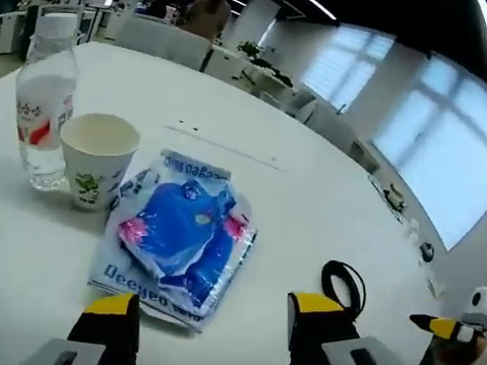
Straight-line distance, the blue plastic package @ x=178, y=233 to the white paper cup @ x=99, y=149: 115 millimeters.
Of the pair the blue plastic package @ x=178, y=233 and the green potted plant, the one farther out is the green potted plant.
